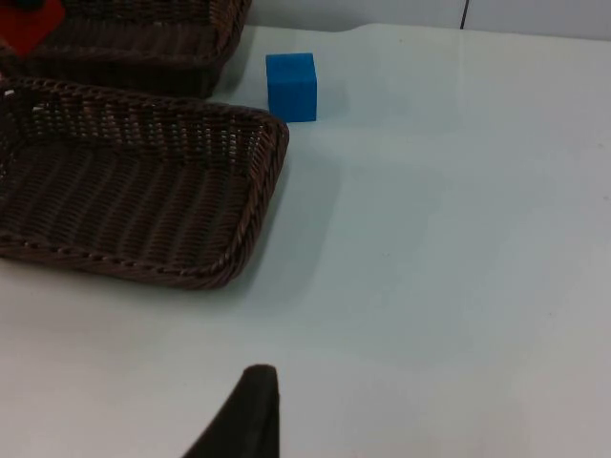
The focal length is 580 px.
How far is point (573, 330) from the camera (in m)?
0.44
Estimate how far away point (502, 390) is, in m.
0.41
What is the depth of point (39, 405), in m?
0.41
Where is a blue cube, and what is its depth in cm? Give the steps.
Pixel: (291, 72)
Endpoints: (290, 54), (293, 121)
Apparent size = √((293 - 290)² + (121 - 54)²) = 67 px
True size ≈ 6.6 cm
Distance = focal length × true size / apparent size = 580 × 6.6 / 67 = 57.1 cm
